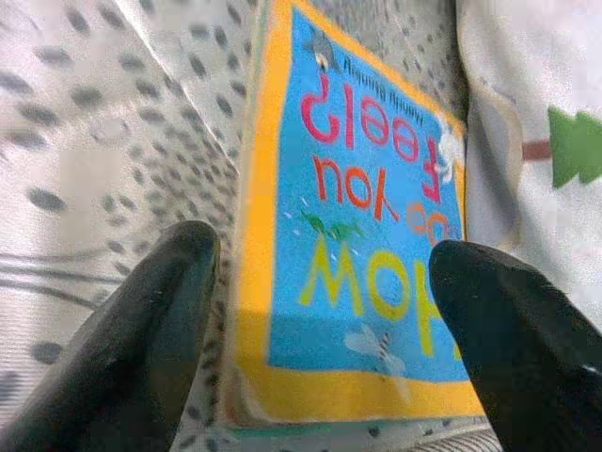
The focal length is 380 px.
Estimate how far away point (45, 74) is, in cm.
10.8
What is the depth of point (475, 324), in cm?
8.3
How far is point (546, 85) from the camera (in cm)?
21.0
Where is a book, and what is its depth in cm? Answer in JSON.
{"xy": [340, 338], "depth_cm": 13.5}
